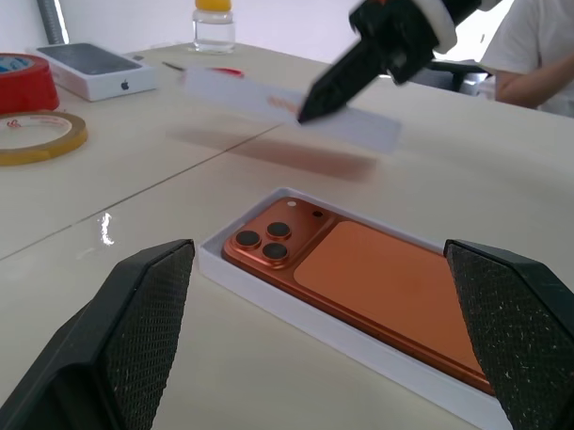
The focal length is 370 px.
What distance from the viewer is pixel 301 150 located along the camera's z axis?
366mm

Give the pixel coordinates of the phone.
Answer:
(381, 292)

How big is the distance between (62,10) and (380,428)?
1008 millimetres

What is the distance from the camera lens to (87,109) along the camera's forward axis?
1.406 feet

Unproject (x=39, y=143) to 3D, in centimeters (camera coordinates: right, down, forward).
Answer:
(-23.3, -6.8, 34.5)

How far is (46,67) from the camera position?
41.8 cm

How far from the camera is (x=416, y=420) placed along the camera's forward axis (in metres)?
0.16

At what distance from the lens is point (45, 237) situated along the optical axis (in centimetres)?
24.1

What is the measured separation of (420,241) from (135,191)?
0.21 metres

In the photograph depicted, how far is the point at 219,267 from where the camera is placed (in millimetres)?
209

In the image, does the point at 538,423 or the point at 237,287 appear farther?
the point at 237,287

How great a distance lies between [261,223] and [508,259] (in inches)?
6.47

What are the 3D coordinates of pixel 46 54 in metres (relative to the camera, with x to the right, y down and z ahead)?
(-0.331, -0.222, 0.504)

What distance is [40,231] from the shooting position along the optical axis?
244mm

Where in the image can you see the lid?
[361,122]

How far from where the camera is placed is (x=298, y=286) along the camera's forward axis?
7.61 inches

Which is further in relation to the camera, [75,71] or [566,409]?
[75,71]

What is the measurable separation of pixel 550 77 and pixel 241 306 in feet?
3.17

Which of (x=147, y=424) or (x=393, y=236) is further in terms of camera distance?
(x=393, y=236)
